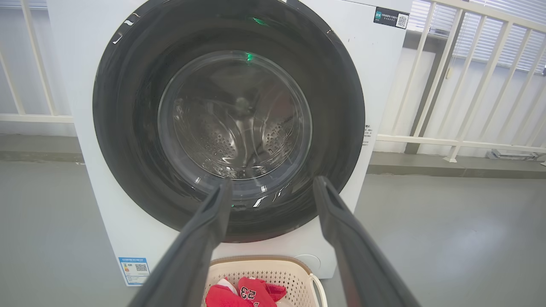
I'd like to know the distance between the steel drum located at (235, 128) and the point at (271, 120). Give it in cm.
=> Best guess: 8.1 cm.
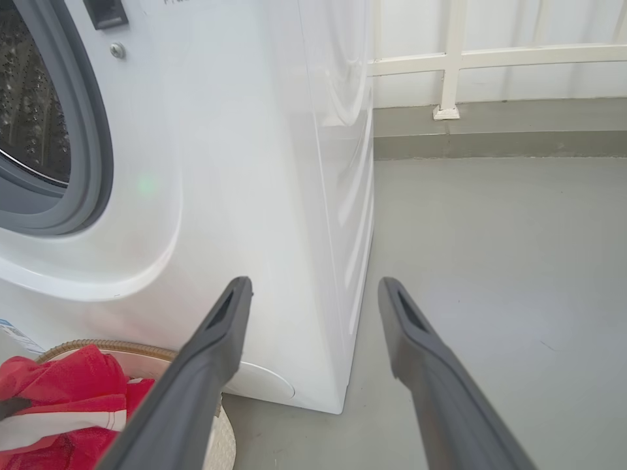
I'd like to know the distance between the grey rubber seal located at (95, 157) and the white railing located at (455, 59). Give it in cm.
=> Best guess: 100.1 cm.
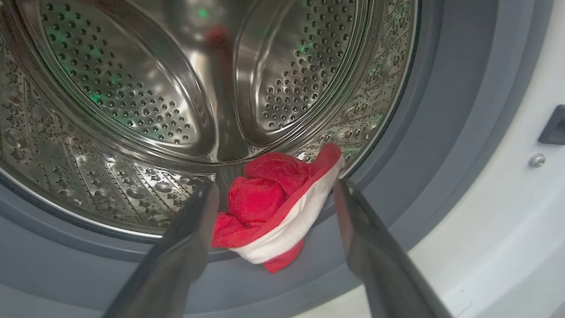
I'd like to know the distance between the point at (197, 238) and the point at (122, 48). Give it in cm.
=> Best guess: 44.9 cm.
